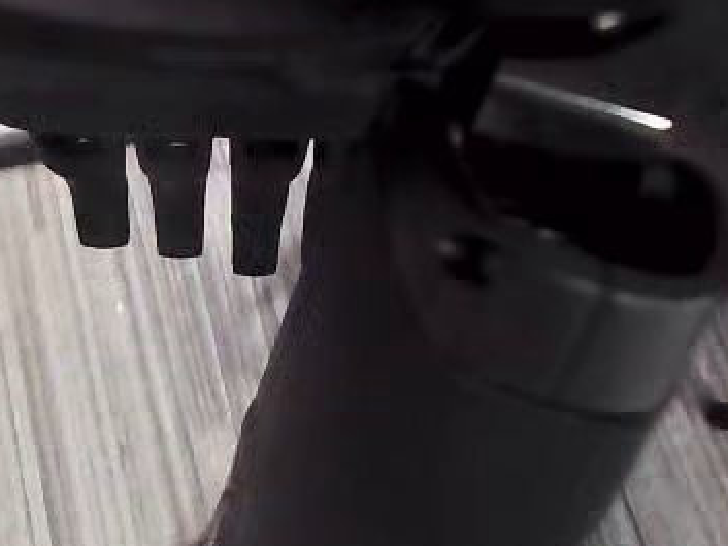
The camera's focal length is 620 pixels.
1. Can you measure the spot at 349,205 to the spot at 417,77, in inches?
0.6 inches
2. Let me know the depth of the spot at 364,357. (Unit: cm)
7.3 centimeters
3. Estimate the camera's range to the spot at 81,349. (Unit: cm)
55.9 centimeters
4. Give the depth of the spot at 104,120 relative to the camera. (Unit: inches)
2.6 inches
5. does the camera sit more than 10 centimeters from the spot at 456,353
Nope
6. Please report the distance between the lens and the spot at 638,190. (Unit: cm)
6.3 centimeters
